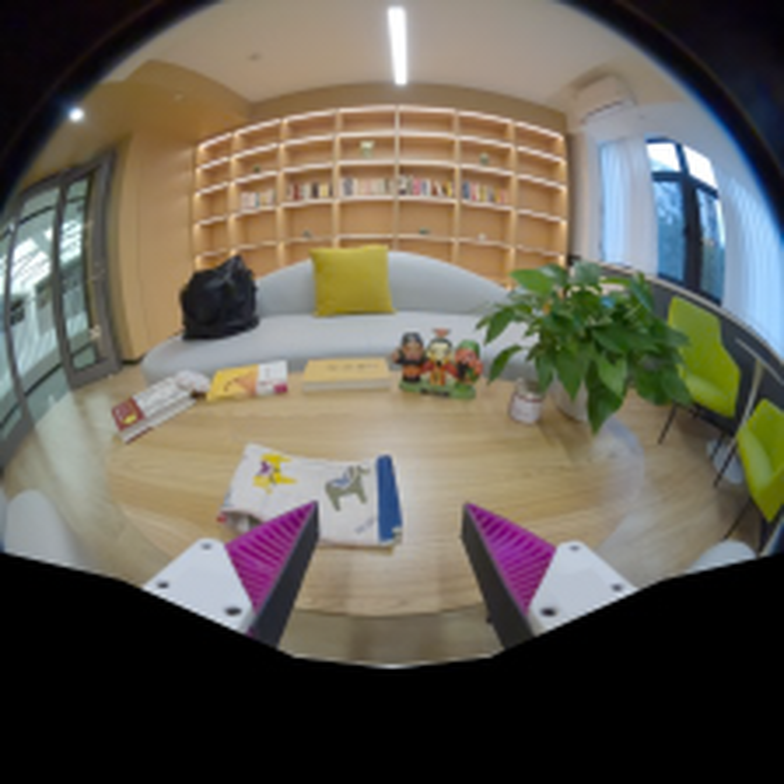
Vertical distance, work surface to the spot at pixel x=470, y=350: 10.4cm
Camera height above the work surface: 33.1cm
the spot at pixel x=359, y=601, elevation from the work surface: 0.0cm
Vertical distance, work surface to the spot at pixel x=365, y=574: 0.0cm
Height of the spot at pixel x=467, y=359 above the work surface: 8.8cm
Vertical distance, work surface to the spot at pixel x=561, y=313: 23.8cm
